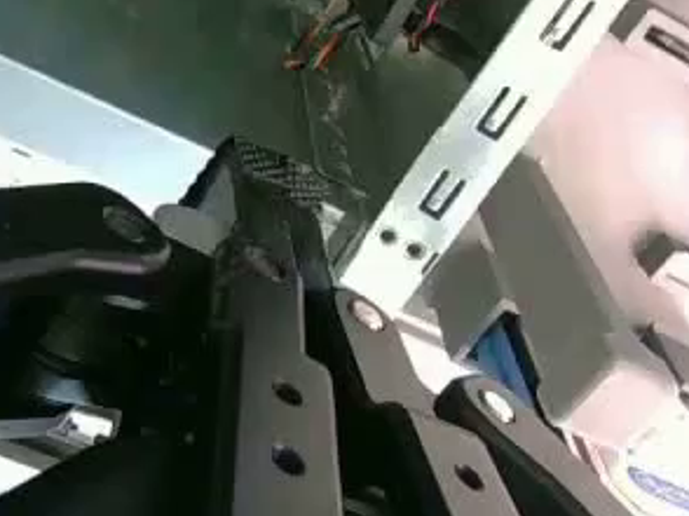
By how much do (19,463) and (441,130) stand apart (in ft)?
1.168

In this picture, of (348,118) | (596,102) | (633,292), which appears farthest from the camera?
(633,292)

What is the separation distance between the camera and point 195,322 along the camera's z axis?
115 millimetres

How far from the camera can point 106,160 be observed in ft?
0.693

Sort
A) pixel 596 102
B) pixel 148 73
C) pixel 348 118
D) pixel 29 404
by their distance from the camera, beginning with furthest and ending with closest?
pixel 596 102
pixel 348 118
pixel 148 73
pixel 29 404

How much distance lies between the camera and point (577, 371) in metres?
0.284

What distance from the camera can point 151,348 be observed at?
4.52 inches

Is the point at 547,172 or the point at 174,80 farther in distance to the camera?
the point at 547,172

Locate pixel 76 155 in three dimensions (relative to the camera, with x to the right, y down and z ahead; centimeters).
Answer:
(-6.2, -2.4, 21.0)

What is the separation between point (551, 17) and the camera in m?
0.188

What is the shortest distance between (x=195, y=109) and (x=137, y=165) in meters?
0.023

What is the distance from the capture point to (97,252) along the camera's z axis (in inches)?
4.17

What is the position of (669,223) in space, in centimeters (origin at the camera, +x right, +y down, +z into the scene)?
(13.5, -1.4, 41.7)

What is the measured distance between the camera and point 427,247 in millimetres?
216

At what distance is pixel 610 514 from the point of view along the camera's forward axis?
0.114 meters

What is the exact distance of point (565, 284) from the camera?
0.320 metres

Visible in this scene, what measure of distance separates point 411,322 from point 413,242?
22.6cm

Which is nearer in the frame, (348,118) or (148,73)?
(148,73)

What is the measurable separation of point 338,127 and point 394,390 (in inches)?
5.82

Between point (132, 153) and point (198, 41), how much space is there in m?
0.066

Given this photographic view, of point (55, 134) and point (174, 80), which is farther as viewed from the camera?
point (174, 80)

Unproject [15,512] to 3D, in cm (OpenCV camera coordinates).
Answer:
(-2.8, 2.1, 7.5)
